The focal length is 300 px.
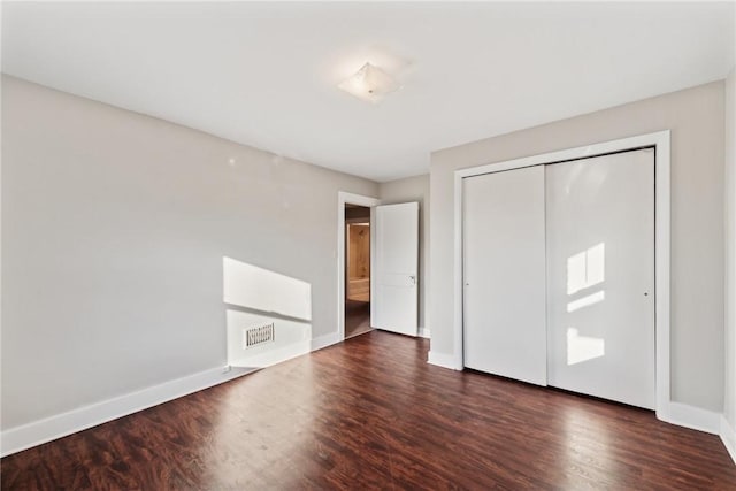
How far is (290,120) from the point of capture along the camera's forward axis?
2.63 metres

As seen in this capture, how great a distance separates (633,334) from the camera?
2404mm

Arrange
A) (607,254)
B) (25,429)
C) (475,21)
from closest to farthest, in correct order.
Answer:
(475,21), (25,429), (607,254)

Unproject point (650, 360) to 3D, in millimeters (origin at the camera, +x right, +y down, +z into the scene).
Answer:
(2206, 898, 2338)

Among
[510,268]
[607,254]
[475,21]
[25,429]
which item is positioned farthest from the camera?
[510,268]

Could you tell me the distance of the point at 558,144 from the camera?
2.70 m

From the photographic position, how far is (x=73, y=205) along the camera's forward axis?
2.14 m

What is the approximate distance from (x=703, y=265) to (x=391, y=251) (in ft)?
10.8

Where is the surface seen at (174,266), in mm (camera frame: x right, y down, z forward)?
(-1714, 183, 2646)

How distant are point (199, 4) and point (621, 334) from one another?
356 cm

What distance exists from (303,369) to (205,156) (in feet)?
7.83

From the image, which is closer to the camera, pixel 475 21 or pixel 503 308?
pixel 475 21

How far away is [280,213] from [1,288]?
2.19m

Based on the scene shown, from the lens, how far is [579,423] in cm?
221

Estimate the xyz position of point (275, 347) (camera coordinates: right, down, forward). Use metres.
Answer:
(-1.07, 1.18, 3.45)

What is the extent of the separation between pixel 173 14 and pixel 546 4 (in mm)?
1777

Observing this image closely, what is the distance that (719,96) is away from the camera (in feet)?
6.79

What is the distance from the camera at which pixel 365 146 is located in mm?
3303

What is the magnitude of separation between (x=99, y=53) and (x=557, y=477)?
3567 millimetres

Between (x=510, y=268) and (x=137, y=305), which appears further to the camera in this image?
(x=510, y=268)

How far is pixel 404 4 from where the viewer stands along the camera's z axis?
1386 mm

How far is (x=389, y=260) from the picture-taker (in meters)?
4.75
